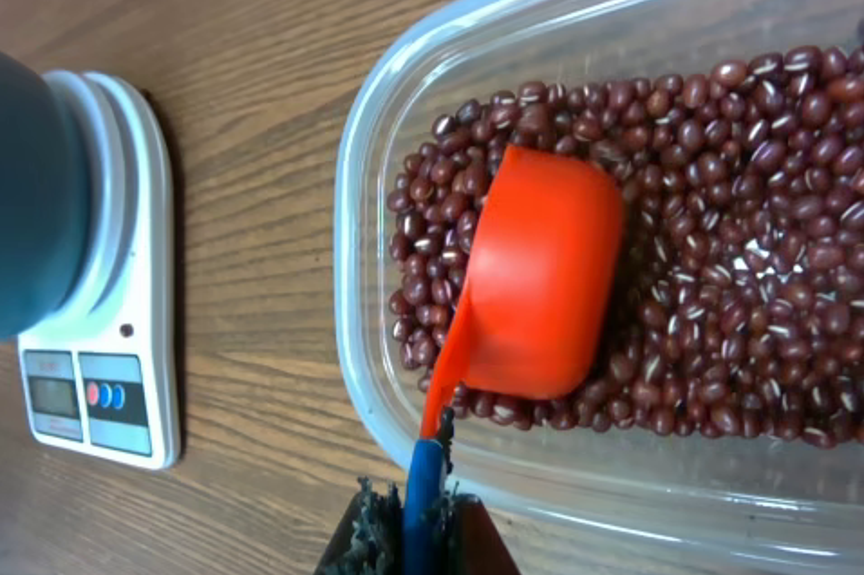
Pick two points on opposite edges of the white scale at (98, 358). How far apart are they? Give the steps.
True size ≈ 21.2 cm
Opposite edges: (88, 73), (101, 457)
Size in the image = √((101 - 88)² + (457 - 73)²) = 384 px
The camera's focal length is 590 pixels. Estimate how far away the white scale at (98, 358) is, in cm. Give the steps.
Depth = focal length × true size / size in the image = 590 × 21.2 / 384 = 32.6 cm
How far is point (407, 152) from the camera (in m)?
0.15
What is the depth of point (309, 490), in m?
0.26
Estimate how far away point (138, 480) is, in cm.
34.0
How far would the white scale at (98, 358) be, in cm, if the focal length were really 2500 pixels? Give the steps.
Depth = focal length × true size / size in the image = 2500 × 21.2 / 384 = 138.0 cm
